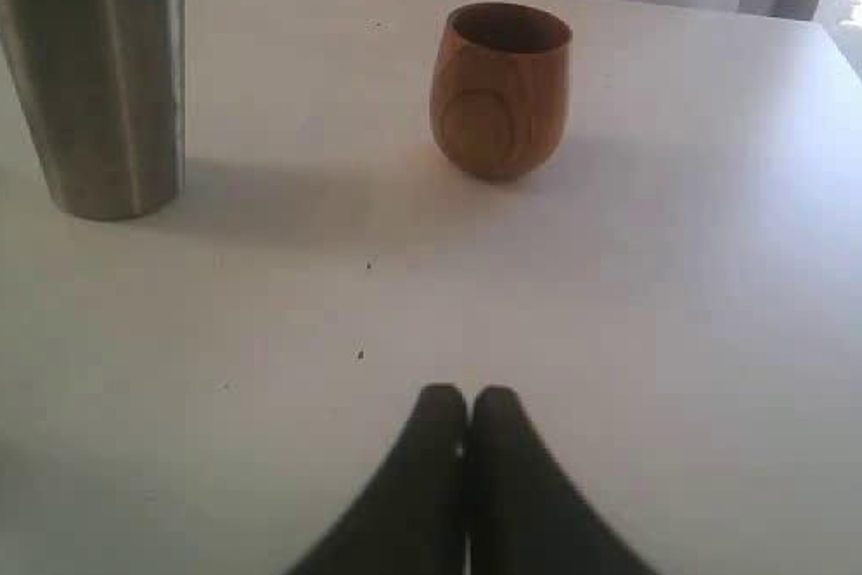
**I'm curious, is the wooden cup wider than 6 inches?
Options: Yes | No**
No

**If the steel tumbler stays put, which way does the wooden cup go to reach it, right or left?
Options: left | right**
left

